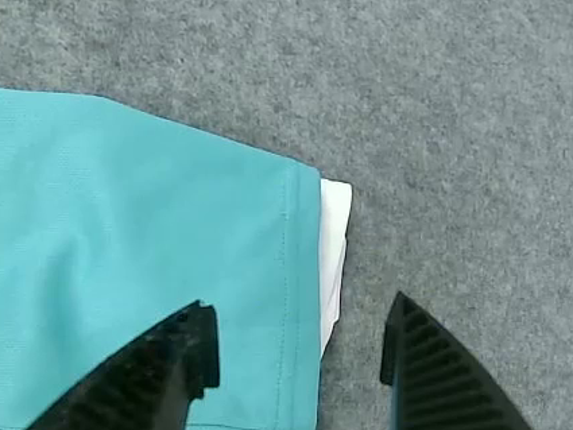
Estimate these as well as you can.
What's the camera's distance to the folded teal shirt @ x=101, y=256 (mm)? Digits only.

250

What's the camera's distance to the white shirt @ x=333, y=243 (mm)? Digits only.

318

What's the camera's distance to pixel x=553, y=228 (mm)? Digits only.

417

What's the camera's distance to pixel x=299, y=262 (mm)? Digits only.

278

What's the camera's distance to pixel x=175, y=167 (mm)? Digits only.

269

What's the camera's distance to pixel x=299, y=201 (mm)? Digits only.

289

